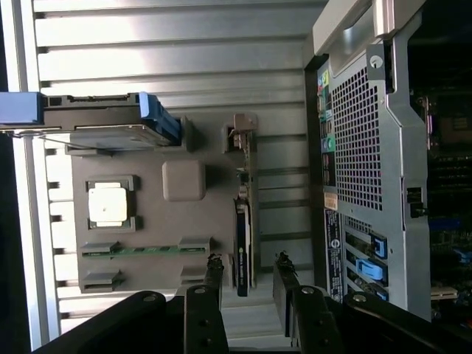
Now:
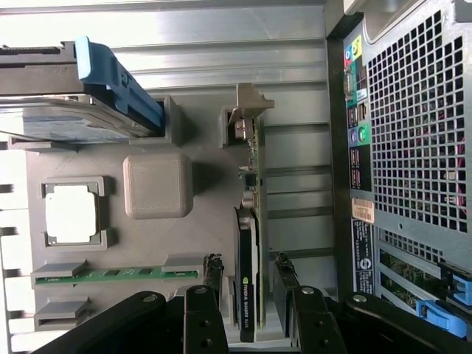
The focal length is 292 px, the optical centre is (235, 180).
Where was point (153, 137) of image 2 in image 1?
[172, 146]
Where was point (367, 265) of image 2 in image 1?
[336, 245]
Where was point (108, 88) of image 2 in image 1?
[154, 120]
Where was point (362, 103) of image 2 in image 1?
[329, 120]
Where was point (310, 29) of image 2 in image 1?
[292, 60]
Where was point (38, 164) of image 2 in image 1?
[81, 166]
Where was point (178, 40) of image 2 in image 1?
[189, 70]
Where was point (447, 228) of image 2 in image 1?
[373, 209]
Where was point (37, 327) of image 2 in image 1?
[83, 291]
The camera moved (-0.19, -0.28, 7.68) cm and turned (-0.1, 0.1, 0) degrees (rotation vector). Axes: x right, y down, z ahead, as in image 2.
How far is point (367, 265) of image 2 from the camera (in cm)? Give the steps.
Match in image 1: (336, 245)
Lens distortion: small
With the camera's turn undone = (336, 245) rotated by (0.1, -0.1, 0) degrees = (335, 244)
Parallax in x = 335 - 367 = -32 px
Pixels from centre = 335 - 235 = 100 px
Depth = (focal length * move right - pixels from centre * move ahead) / parallax = (292 * (-0.19) - 100 * 7.68) / (-32) = (-55.48 - 768) / (-32) = -823.48 / (-32) = 25.7 cm
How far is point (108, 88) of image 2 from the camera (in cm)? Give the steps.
Match in image 1: (154, 120)
Lens distortion: small
With the camera's turn undone = (154, 120) rotated by (0.1, -0.1, 0) degrees = (153, 119)
Parallax in x = 153 - 108 = 45 px
Pixels from centre = 153 - 235 = -82 px
Depth = (focal length * move right - pixels from centre * move ahead) / parallax = (292 * (-0.19) - (-82) * 7.68) / 45 = (-55.48 - (-629.76)) / 45 = 574.28 / 45 = 12.8 cm
